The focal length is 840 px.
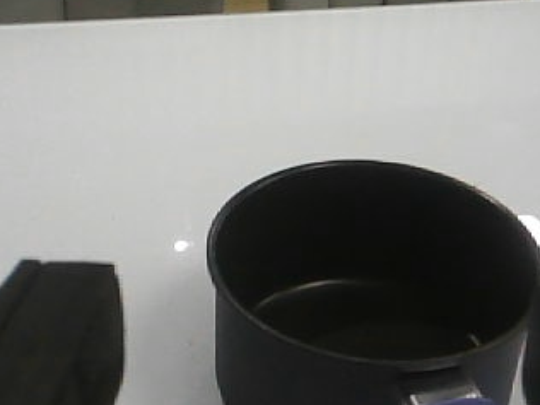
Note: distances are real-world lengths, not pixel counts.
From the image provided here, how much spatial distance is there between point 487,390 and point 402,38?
57.8 centimetres

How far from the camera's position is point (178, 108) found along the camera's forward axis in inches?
28.80

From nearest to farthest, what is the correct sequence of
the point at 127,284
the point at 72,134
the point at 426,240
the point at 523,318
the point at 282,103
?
the point at 523,318 < the point at 426,240 < the point at 127,284 < the point at 72,134 < the point at 282,103

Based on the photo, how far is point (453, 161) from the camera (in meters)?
0.674

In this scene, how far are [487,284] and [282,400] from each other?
138 millimetres

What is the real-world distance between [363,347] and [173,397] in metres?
0.106

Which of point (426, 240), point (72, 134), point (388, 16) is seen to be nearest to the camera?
point (426, 240)

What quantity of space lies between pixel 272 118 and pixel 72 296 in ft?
2.041

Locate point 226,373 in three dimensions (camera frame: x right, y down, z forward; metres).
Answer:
(-0.021, 0.083, 0.426)

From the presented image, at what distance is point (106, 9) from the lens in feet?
4.281

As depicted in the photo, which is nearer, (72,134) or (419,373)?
(419,373)

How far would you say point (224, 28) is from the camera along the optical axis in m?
0.891

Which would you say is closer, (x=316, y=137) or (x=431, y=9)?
(x=316, y=137)

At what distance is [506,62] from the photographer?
846 millimetres

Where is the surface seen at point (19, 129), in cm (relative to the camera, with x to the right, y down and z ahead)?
(-20.0, -6.0, 69.3)

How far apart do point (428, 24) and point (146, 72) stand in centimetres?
33.3

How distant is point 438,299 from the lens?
19.28 inches

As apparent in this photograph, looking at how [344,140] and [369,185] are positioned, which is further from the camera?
[344,140]

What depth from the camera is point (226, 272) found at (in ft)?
1.470

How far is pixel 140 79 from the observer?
0.776 meters

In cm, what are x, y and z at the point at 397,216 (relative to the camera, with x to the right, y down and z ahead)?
(7.4, 0.8, 48.5)

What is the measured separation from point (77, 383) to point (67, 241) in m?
0.479

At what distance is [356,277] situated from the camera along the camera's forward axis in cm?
51.4
